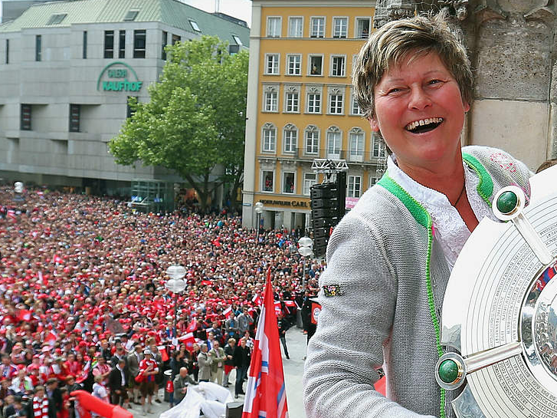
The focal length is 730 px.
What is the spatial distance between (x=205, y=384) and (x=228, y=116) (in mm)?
30282

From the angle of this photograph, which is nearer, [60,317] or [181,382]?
[181,382]

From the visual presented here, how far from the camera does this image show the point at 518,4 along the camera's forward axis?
159 inches

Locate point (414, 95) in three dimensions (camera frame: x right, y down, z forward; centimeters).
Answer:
(33, -27, 172)

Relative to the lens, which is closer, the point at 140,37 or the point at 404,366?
the point at 404,366

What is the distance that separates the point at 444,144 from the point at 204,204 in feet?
137

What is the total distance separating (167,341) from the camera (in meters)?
14.2

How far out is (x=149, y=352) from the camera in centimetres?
1282

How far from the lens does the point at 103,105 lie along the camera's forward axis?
4928 centimetres

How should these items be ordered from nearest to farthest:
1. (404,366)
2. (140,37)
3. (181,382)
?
(404,366), (181,382), (140,37)

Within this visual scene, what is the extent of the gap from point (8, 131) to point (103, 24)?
1227 cm

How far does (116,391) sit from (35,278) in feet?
28.9

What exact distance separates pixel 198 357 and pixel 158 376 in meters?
0.78

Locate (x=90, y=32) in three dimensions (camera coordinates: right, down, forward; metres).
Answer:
(-12.50, -11.75, 48.96)

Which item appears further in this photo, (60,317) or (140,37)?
(140,37)

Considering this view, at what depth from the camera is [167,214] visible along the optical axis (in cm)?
4087

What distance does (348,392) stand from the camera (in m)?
1.52

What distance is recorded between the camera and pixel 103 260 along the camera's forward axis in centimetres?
2365

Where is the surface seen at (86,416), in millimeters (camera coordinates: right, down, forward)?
(-2723, 2939, 10605)

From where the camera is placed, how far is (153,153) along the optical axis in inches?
1584

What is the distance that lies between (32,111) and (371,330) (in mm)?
55403

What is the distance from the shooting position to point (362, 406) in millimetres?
1493

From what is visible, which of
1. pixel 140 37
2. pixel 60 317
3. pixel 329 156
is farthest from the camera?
pixel 140 37
